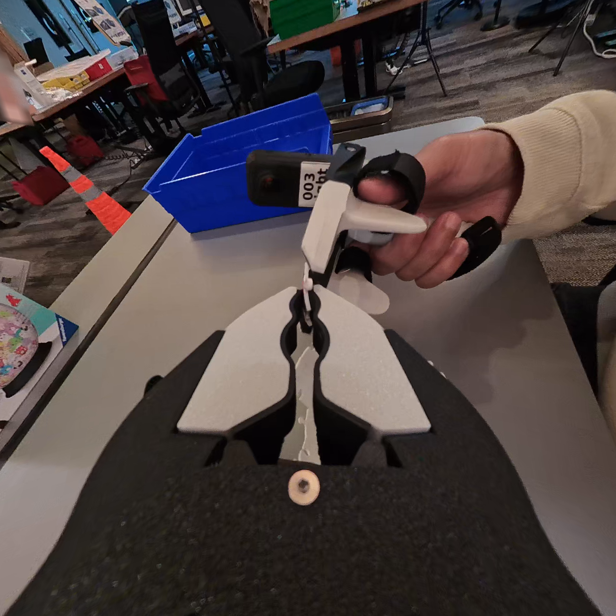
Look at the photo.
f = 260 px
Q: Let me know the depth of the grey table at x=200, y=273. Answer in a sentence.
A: The depth at the grey table at x=200, y=273 is 41.9 centimeters.
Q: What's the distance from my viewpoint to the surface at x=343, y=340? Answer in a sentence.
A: The range from the camera to the surface at x=343, y=340 is 9.0 centimeters.
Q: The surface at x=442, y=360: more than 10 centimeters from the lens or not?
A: Yes.
